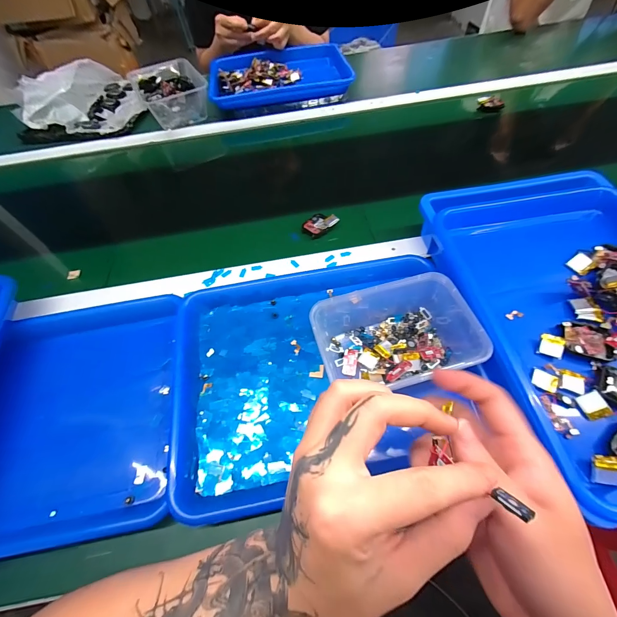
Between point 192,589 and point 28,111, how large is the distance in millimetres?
930

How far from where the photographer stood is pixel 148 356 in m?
0.447

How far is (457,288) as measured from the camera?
1.055 feet

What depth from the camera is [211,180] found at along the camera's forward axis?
1.098m

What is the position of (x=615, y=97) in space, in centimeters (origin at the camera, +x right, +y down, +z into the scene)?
(96.5, -66.3, 92.8)

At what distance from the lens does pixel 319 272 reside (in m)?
0.396

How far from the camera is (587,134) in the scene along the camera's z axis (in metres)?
1.011

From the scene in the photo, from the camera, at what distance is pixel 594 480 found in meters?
0.240

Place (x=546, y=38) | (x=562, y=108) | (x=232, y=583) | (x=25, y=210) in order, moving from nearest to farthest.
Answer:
(x=232, y=583) → (x=25, y=210) → (x=546, y=38) → (x=562, y=108)

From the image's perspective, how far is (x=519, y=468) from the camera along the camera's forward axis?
0.582 ft

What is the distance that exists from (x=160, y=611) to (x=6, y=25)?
2140mm

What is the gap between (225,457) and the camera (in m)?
0.298

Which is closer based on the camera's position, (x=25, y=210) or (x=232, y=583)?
(x=232, y=583)

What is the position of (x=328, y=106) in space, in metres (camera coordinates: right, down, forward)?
(0.045, -0.451, 0.660)

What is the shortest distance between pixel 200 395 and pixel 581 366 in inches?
15.66

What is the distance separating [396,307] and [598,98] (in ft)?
4.035

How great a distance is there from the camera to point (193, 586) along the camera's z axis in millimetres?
174

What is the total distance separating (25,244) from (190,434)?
818 millimetres

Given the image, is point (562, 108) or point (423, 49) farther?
point (423, 49)

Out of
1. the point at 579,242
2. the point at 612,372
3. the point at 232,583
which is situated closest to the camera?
the point at 232,583

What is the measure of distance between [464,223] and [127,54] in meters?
1.920

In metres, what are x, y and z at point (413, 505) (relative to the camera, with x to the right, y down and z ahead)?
(0.045, 0.084, 0.125)
